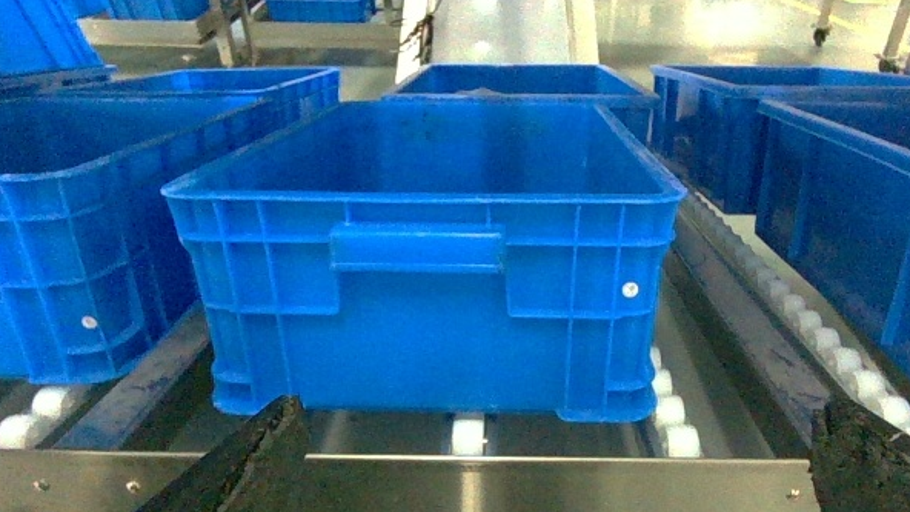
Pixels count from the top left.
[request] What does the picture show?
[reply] Blue plastic crates sit on roller tracks, with dark gripper fingers visible at the bottom edge.
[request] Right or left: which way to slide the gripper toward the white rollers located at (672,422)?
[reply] right
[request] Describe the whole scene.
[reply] Several blue plastic crates rest on lanes of white rollers separated by metal rails, with one crate front and center. A metal bar runs across the front, and two dark gripper fingers show at the bottom. More blue crates and a shiny floor are visible in the background.
